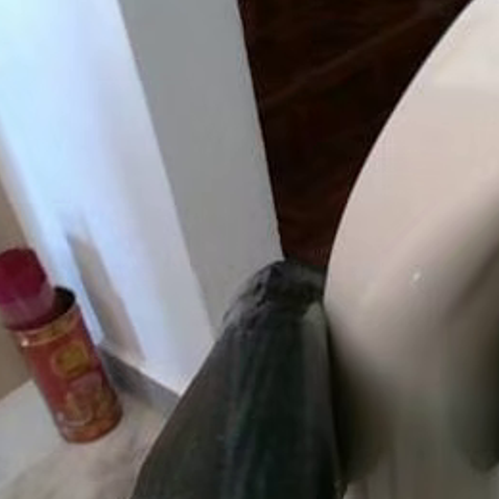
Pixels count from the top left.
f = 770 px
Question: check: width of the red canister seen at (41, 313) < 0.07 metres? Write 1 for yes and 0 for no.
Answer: 0

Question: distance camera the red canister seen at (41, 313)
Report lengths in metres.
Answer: approx. 1.016 metres

